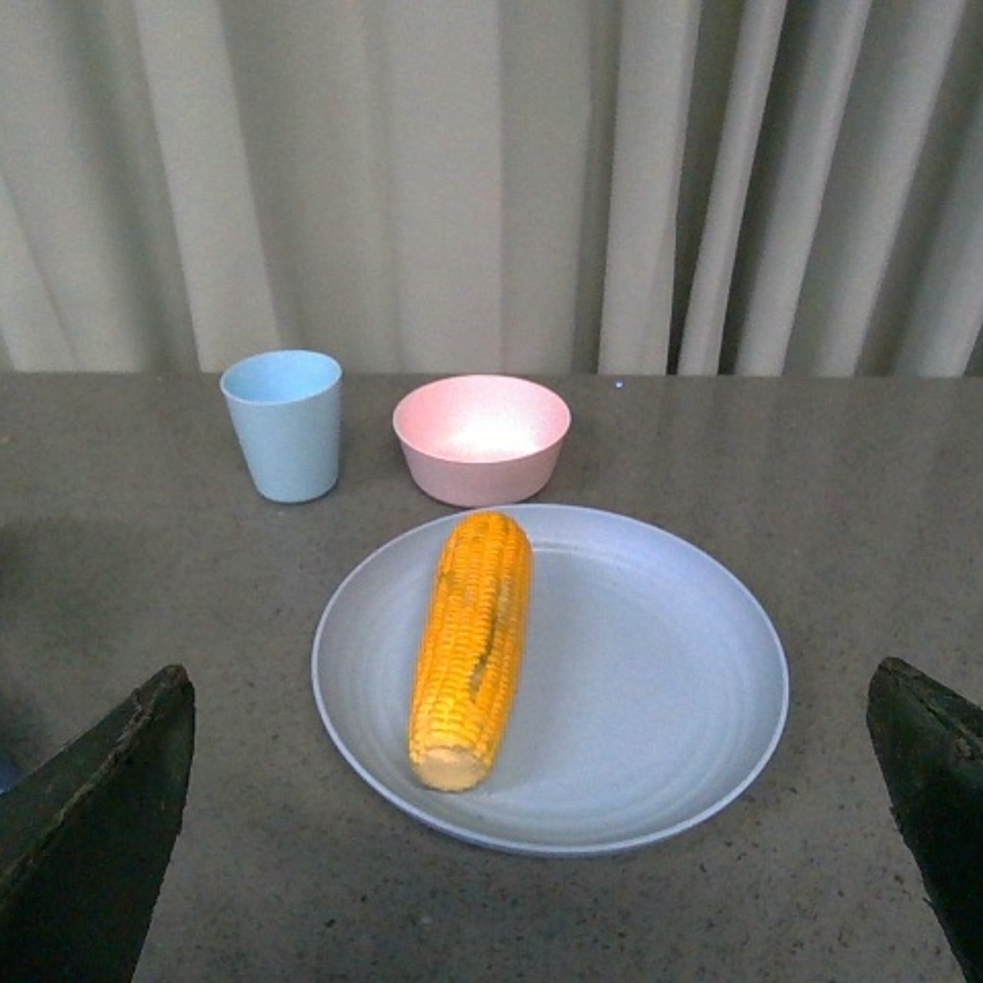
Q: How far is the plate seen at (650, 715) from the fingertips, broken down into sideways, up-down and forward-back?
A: 3.2 in to the right / 8.4 in down / 8.3 in forward.
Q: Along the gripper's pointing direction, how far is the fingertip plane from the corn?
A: 8.2 in.
